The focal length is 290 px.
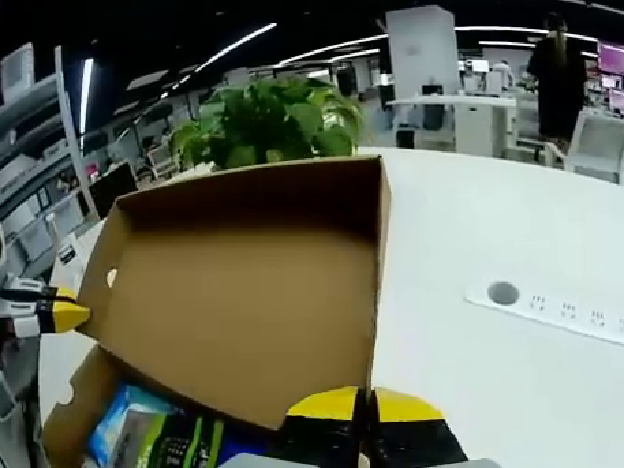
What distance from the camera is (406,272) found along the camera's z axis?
36.9 centimetres

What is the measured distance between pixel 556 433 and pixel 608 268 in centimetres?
28.5

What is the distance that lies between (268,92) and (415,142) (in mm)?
3945

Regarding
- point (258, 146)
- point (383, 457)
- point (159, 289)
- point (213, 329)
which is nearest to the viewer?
point (383, 457)

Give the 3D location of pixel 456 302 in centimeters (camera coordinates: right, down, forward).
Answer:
(16.6, 7.9, 29.8)

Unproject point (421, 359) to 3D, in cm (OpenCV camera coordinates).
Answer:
(10.3, 12.2, 24.7)

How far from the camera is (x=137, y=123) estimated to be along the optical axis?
4.887 m

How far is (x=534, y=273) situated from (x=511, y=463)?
257mm

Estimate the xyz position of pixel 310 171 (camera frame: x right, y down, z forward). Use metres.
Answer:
(-0.001, -0.037, 0.167)

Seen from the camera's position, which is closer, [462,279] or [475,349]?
[475,349]

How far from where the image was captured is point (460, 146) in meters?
2.611

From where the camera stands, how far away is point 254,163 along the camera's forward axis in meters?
0.444

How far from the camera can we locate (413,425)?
2.75 inches

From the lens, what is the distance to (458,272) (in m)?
0.341

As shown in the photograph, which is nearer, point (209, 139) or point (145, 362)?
point (145, 362)

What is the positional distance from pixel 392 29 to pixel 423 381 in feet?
19.013

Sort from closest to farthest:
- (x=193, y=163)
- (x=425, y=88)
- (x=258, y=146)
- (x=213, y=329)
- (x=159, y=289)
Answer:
1. (x=213, y=329)
2. (x=159, y=289)
3. (x=258, y=146)
4. (x=193, y=163)
5. (x=425, y=88)

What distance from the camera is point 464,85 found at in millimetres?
4134

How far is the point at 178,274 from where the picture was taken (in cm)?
21.6

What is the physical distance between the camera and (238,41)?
4.509 m

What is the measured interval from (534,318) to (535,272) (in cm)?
9.0

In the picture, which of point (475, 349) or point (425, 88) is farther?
point (425, 88)

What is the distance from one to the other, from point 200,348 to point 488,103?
9.819ft
